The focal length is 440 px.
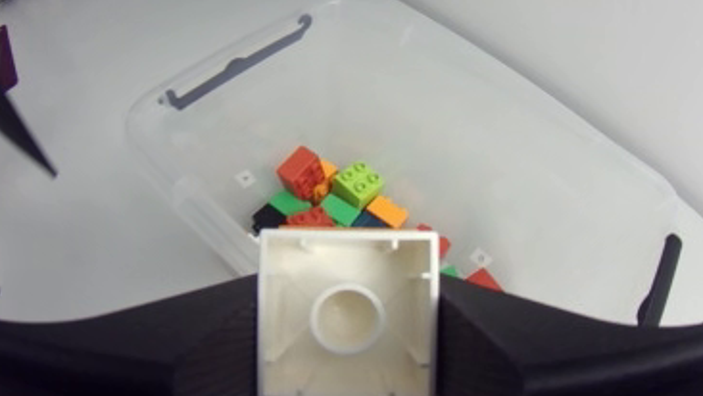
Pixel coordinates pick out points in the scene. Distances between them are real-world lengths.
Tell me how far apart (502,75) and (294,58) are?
0.346m

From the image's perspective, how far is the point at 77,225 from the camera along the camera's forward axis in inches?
14.57

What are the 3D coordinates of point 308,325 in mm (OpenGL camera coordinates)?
(-8, -25, -82)

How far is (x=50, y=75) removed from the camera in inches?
19.65

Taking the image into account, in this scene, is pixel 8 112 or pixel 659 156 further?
pixel 659 156

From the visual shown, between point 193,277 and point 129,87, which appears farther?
point 129,87

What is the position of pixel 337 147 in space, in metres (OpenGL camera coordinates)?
(-0.013, 0.045, -0.384)

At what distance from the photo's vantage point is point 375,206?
36.7cm

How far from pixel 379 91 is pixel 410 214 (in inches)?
4.50

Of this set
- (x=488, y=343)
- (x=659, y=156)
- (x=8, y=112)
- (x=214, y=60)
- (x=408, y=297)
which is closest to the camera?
(x=488, y=343)

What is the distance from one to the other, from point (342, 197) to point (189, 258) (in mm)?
145

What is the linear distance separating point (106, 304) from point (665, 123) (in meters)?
0.621

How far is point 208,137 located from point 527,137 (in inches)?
8.06

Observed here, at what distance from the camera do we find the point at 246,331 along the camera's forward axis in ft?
0.238

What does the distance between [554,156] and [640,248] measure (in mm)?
79

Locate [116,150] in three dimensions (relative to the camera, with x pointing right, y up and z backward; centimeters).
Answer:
(-25.7, 4.7, -42.6)

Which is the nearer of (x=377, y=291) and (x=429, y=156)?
(x=377, y=291)

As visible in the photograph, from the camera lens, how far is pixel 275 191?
1.198 feet

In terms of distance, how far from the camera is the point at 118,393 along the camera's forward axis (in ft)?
0.134

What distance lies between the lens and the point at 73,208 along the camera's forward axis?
38.0 cm

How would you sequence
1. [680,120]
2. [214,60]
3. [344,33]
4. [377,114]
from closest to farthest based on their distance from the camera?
[214,60] < [344,33] < [377,114] < [680,120]

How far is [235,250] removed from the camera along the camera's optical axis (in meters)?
0.182

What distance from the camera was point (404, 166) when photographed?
34.7 centimetres
